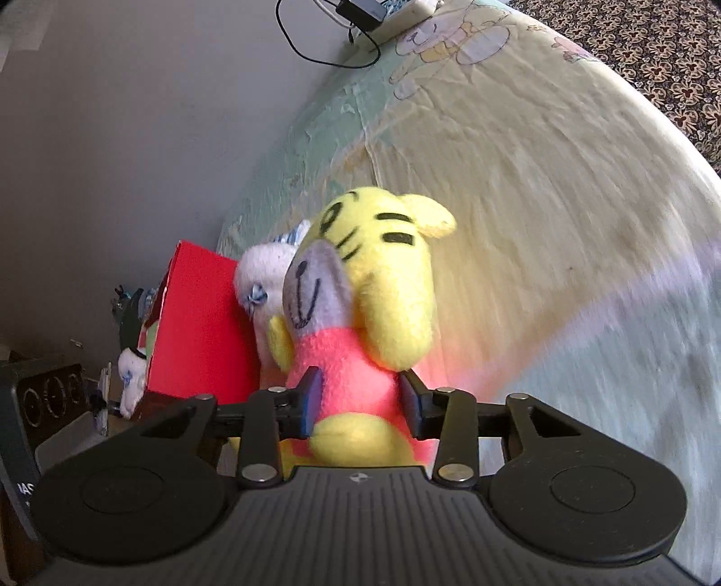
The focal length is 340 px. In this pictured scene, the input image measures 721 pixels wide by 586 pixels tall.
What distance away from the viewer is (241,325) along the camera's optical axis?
14.66 inches

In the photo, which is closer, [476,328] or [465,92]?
[476,328]

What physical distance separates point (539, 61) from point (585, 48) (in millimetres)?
41

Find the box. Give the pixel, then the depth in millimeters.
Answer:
(203, 325), 337 millimeters

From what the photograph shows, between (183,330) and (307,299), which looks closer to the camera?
(307,299)

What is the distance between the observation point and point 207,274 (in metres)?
0.37

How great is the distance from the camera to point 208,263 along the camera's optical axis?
14.82 inches

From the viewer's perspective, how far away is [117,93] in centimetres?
47.8

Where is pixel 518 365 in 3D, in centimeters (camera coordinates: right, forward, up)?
(7.7, 14.9, -3.6)

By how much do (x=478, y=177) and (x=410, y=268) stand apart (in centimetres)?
11.8

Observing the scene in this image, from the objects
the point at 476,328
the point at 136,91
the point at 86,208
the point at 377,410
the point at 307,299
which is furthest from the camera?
the point at 86,208

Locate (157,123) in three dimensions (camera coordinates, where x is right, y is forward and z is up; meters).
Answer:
(-0.445, 0.569, 0.369)

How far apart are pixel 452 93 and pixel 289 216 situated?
27.5 cm

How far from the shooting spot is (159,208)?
76.7 centimetres

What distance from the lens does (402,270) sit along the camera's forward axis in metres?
0.13

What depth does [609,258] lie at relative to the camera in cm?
12.5

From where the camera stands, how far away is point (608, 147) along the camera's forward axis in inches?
5.24

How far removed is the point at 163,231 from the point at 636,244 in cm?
100.9
